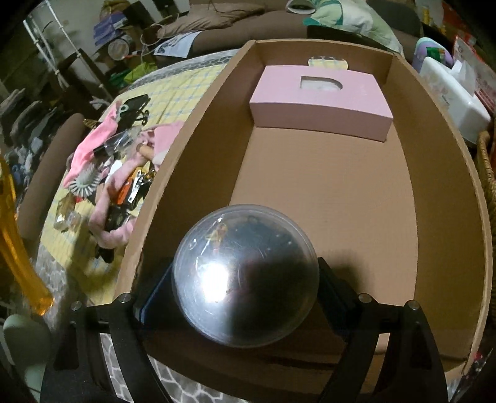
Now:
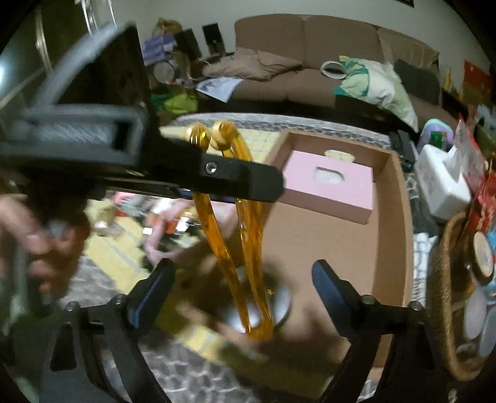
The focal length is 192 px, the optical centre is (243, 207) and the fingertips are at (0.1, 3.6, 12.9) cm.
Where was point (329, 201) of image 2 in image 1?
[332, 111]
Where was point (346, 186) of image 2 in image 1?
[348, 93]
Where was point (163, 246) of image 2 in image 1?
[112, 223]
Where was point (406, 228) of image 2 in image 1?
[453, 132]
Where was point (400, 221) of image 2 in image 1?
[438, 128]
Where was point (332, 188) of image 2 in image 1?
[330, 95]
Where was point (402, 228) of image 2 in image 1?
[446, 135]
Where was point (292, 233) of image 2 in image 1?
[286, 164]
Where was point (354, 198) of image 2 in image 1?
[366, 105]
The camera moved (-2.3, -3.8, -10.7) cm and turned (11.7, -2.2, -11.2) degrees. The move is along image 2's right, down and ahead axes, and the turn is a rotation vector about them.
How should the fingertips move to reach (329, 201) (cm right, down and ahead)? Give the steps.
Match in image 1: (332, 111)
Lens distortion: too large to triangulate
Depth ≈ 29.7 cm
Right of the camera ≈ 14.4 cm
Down from the camera ≈ -0.9 cm
From the fingertips = (right, down, depth) - fingertips = (14.4, -0.9, 29.7) - (0.1, 3.6, 12.9) = (14.3, -4.5, 16.8) cm
Would closing now pinch that exact spot? no
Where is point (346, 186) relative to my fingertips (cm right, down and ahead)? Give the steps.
Match in image 1: (348, 93)
Lens distortion: too large to triangulate
Depth ≈ 30.3 cm
Right of the camera ≈ 18.3 cm
Down from the camera ≈ -3.7 cm
From the fingertips = (right, down, depth) - fingertips = (18.3, -3.7, 30.3) - (0.1, 3.6, 12.9) = (18.2, -7.3, 17.4) cm
Would closing now pinch that exact spot? no
